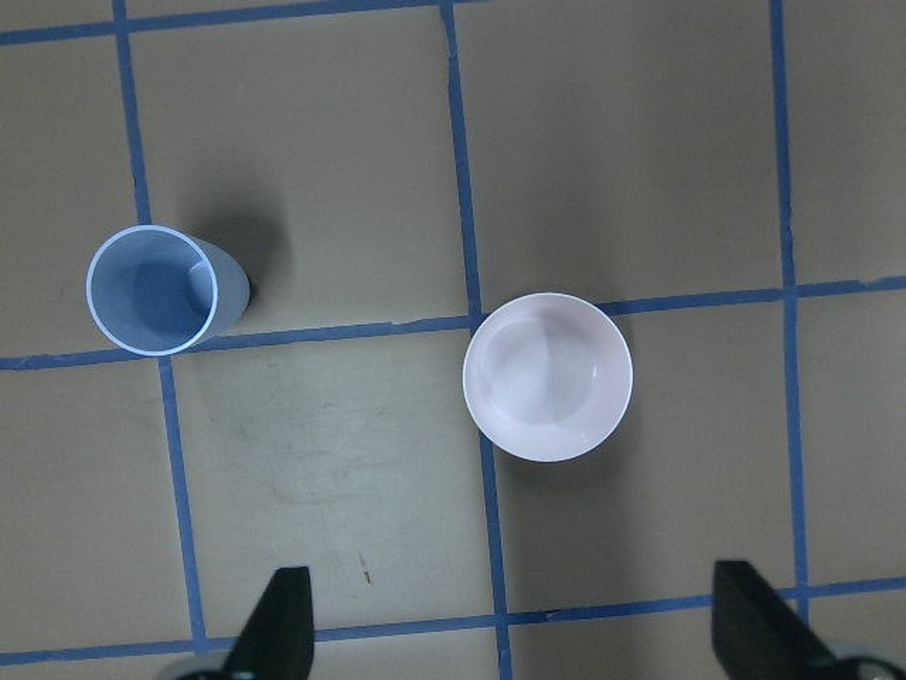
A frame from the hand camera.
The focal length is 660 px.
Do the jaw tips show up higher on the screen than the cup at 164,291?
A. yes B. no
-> B.
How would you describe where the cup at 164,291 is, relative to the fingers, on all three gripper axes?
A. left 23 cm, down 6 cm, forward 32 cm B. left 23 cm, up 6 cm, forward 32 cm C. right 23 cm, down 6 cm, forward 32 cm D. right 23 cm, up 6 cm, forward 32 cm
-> B.
